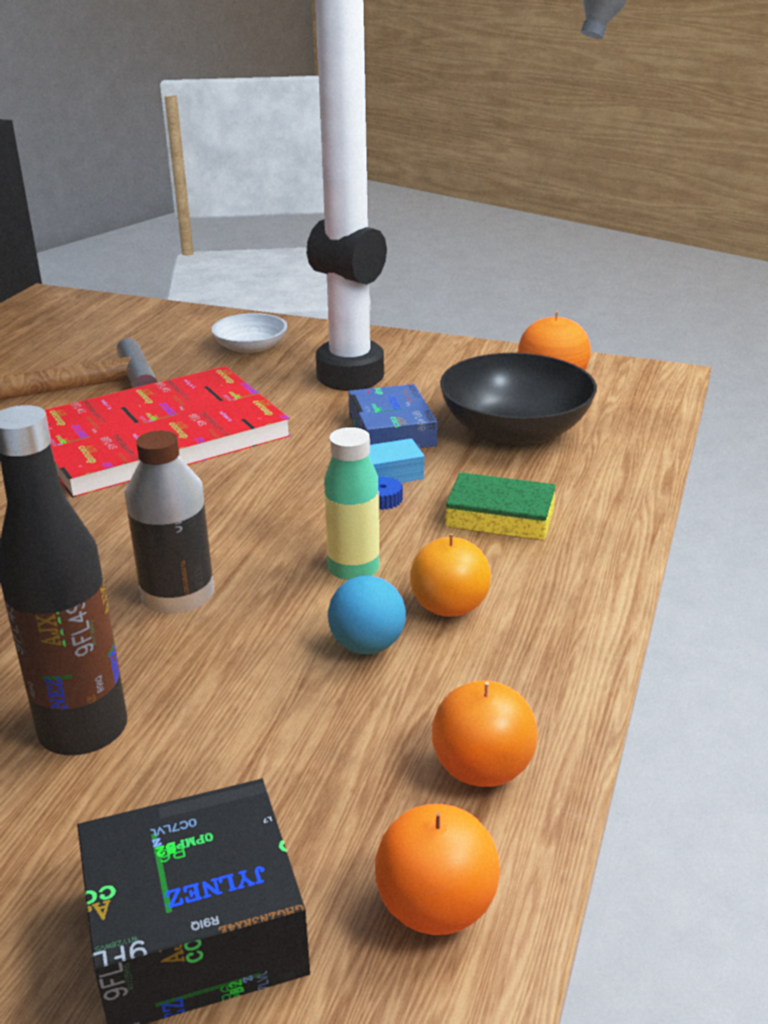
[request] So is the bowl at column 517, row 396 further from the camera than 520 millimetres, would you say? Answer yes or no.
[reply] yes
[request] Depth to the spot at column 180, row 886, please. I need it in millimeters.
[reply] 547 millimetres
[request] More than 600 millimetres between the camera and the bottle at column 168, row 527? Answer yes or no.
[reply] yes
